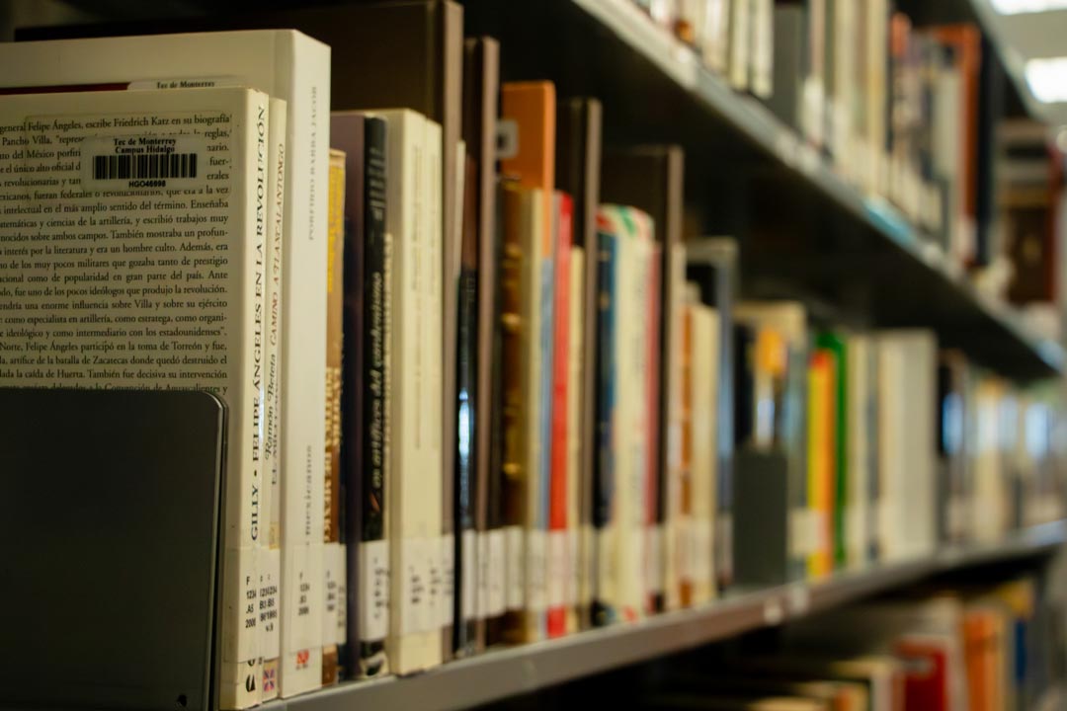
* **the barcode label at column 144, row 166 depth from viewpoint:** 81.1 centimetres
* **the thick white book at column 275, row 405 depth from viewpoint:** 82.5 centimetres
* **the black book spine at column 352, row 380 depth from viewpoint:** 89.8 centimetres
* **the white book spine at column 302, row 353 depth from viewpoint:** 84.2 centimetres
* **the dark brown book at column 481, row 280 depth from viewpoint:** 100.1 centimetres
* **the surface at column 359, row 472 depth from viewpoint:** 90.1 centimetres
